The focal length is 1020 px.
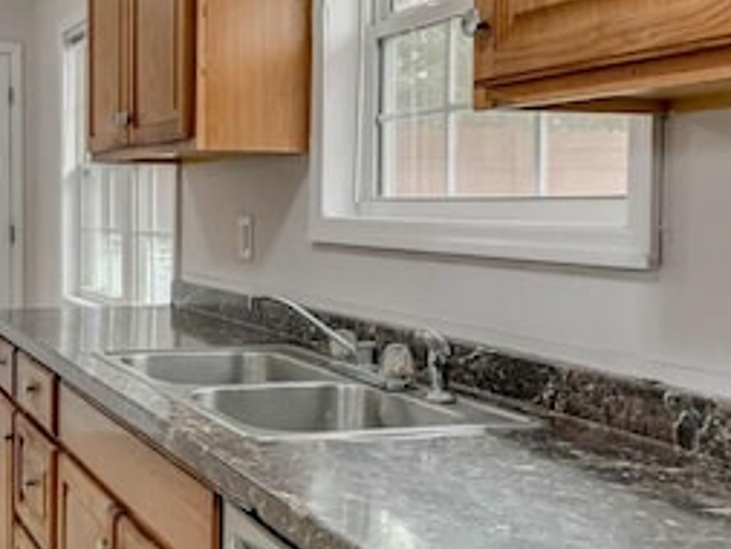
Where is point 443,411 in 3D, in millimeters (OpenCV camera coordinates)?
(122, 231, 1812)

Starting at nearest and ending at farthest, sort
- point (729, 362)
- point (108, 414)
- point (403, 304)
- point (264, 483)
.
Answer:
point (264, 483), point (729, 362), point (108, 414), point (403, 304)

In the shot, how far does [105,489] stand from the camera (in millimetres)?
1895

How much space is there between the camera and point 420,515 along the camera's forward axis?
116 cm

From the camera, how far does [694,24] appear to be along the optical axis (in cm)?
111

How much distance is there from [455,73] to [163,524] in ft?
3.77

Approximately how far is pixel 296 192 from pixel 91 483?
39.0 inches

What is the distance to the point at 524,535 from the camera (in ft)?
3.67

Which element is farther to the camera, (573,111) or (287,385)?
(287,385)

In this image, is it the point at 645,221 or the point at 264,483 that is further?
the point at 645,221

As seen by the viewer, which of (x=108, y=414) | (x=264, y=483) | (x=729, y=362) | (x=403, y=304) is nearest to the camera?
(x=264, y=483)

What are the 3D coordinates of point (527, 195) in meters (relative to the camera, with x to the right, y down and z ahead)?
(0.29, -0.15, 2.03)

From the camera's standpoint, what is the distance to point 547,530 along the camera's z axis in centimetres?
114

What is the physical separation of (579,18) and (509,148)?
0.84 meters

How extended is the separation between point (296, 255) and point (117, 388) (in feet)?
3.17

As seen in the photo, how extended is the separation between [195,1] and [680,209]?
126 centimetres

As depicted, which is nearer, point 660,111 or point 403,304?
point 660,111

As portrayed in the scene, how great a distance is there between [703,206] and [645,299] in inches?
6.6

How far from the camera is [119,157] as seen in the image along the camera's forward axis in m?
2.94

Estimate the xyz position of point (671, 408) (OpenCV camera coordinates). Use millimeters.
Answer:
(412, 184, 1556)

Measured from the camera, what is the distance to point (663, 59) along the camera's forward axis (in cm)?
117

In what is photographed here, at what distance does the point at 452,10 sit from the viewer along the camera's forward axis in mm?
2176

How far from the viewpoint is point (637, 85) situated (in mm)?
1223
